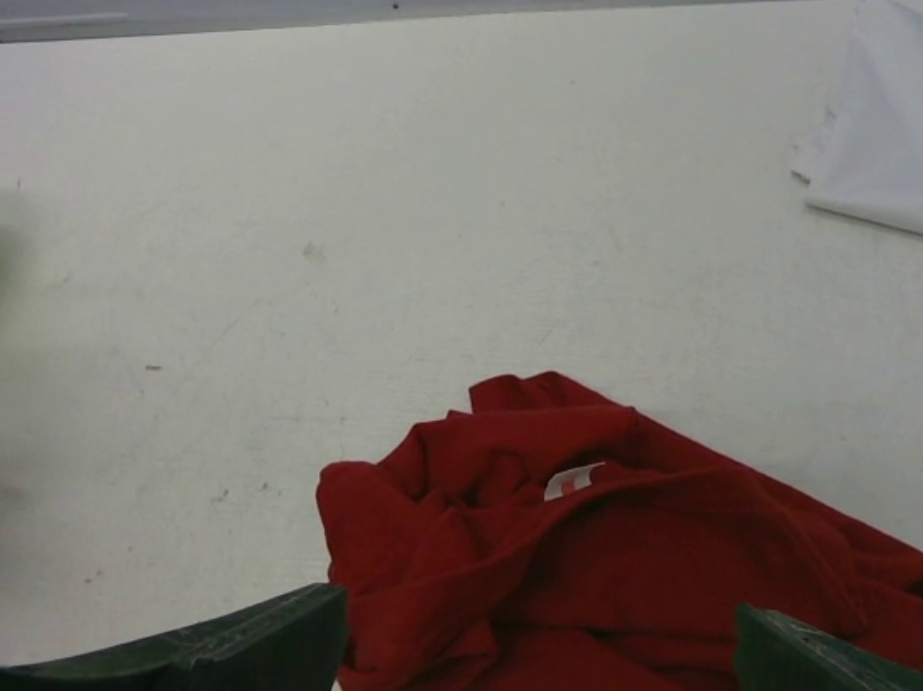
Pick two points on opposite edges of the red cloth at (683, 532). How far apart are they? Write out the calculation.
Real size ≈ 25.1 cm
Opposite edges: (327, 532), (881, 532)
Apparent size = 881 − 327 = 554 px
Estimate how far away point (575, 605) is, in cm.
27.1
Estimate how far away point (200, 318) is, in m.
0.440
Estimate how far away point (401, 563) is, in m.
0.269
